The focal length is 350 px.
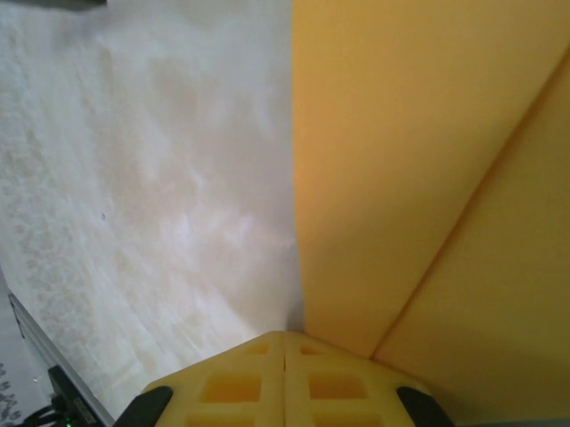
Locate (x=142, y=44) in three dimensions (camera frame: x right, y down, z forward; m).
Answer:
(-0.040, -0.049, 0.098)

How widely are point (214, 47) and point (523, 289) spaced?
77mm

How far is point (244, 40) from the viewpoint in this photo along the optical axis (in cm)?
7.3

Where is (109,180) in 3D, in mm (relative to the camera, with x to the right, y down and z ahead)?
(-70, -15, 140)

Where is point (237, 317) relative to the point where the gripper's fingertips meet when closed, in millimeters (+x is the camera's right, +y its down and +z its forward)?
(-15, -6, 11)

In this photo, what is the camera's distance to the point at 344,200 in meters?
0.07

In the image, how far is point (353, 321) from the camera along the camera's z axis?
74mm

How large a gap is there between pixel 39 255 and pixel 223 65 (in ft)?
0.89

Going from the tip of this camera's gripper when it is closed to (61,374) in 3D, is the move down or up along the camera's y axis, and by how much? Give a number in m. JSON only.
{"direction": "down", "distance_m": 0.118}

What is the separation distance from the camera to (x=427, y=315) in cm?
6.3

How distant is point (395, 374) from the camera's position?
0.223 feet

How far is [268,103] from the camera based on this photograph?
74mm

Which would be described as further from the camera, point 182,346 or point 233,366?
point 182,346

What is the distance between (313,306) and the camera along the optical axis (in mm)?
80

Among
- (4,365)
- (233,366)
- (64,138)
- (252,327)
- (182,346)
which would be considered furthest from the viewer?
(4,365)

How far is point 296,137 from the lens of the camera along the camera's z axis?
7.0cm

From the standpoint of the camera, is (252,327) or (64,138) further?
(64,138)

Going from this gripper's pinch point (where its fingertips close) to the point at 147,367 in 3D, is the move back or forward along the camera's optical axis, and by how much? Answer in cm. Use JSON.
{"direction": "forward", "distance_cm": 7.9}

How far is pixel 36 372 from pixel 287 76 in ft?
2.00

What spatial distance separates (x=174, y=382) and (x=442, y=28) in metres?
0.07

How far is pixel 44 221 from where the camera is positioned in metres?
0.23

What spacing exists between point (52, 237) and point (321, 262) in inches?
8.91

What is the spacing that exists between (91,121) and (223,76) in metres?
0.08

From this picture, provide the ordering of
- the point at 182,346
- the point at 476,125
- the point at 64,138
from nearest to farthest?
the point at 476,125, the point at 182,346, the point at 64,138

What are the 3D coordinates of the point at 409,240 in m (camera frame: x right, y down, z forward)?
(0.022, 0.004, 0.061)

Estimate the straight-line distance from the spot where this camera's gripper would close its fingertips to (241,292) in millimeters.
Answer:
20

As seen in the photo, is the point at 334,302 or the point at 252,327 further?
the point at 252,327
